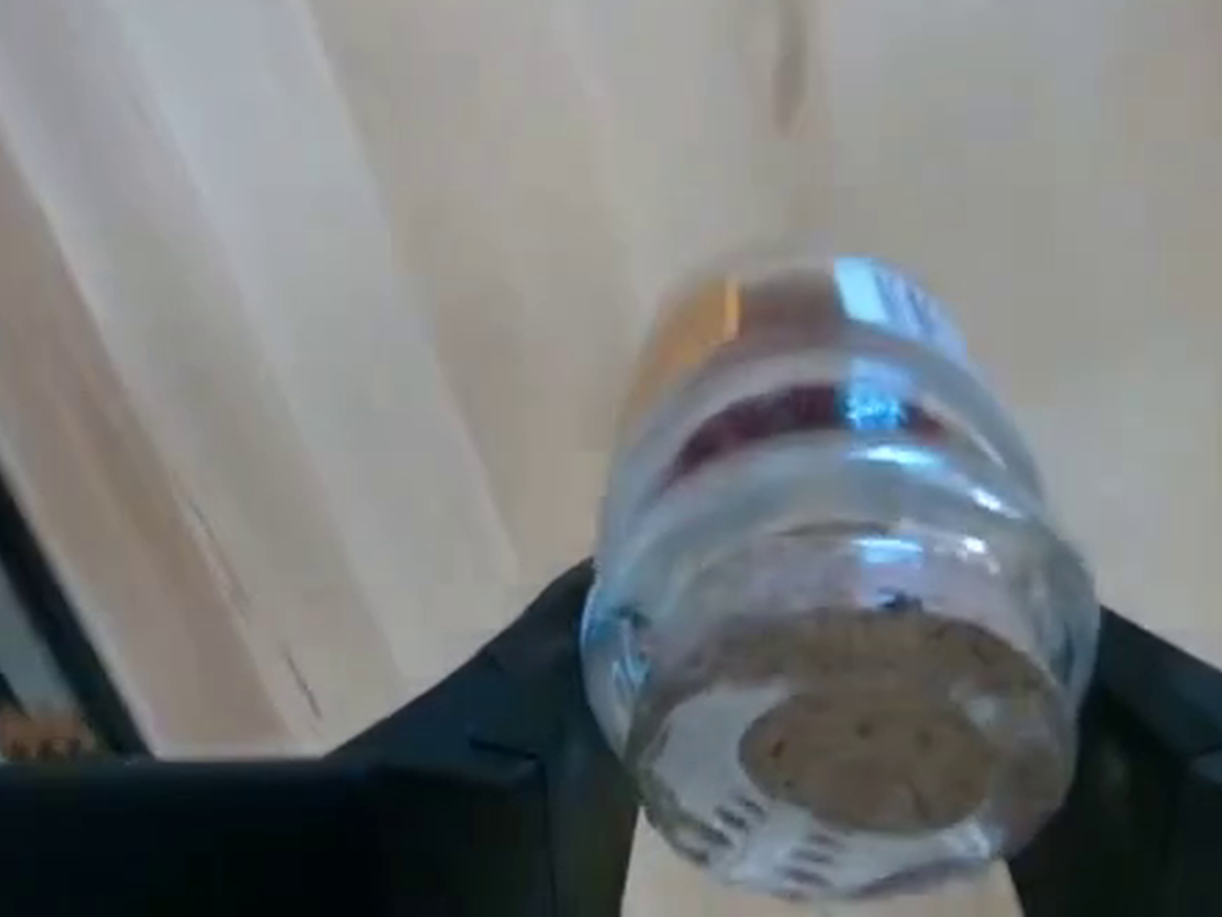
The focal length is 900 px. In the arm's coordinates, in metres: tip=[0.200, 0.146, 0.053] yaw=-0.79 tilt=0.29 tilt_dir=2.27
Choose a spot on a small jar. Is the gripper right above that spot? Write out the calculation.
Small jar: pixel (846, 610)
Spot straight below the gripper: (804, 572)
Gap right in the image ≈ 0.011 m
Gap up in the image ≈ 0.023 m (as if seen from straight overhead; perspective puts the point's pixel below the landing spot)
Image right, in the arm's axes = (cos(yaw), sin(yaw)) = (cos(-0.79), sin(-0.79)) = (0.704, -0.710)
Image up, in the arm's axes = (-sin(yaw), cos(yaw)) = (0.710, 0.704)
Move = gap right · image right + gap up · image up = 0.011 · (0.704, -0.710) + 0.023 · (0.710, 0.704) = (0.024, 0.008) m
New position = tip + move = (0.200, 0.146) + (0.024, 0.008) = (0.224, 0.154) m
Length of the move = √(0.024² + 0.008²) = 0.025 m
Lined up (within 0.02 m)? 0.025 ≥ 0.02, so no
